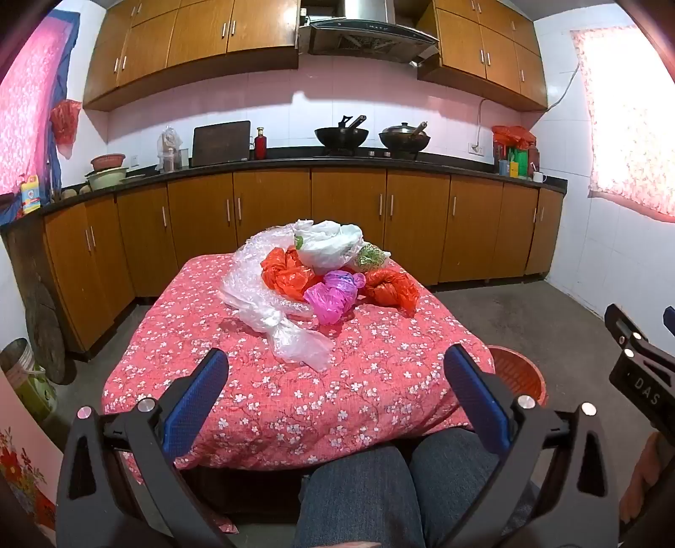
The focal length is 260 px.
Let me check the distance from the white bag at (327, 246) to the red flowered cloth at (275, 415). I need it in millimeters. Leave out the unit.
258
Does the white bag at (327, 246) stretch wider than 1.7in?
Yep
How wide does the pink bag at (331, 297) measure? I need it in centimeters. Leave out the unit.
6.4
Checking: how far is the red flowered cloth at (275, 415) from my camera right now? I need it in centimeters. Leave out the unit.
23.8
